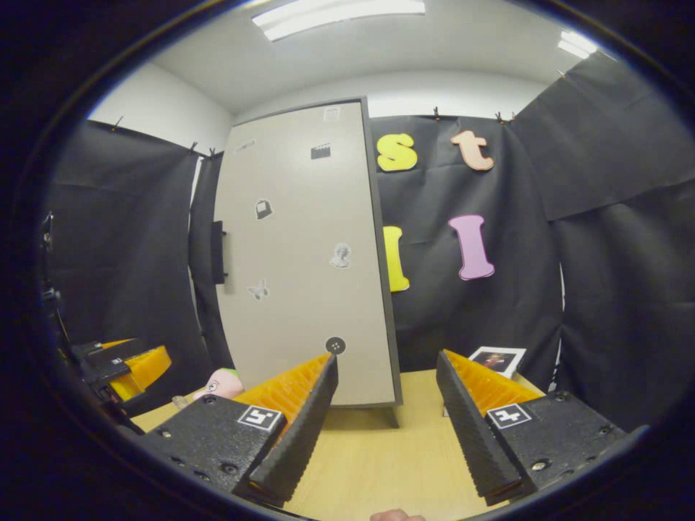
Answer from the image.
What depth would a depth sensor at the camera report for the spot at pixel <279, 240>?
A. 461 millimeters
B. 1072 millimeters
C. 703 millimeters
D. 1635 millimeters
A
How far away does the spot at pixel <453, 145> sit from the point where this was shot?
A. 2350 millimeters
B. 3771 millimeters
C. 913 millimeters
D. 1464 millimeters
C
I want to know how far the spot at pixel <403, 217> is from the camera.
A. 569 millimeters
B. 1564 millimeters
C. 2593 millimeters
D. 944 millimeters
D
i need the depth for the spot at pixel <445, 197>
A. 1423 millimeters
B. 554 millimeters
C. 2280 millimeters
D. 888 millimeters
D
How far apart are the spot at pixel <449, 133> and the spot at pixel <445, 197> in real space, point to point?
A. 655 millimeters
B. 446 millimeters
B
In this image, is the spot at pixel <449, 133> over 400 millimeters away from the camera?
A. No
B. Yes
B
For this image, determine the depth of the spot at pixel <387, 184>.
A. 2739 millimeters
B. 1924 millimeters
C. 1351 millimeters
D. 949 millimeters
D
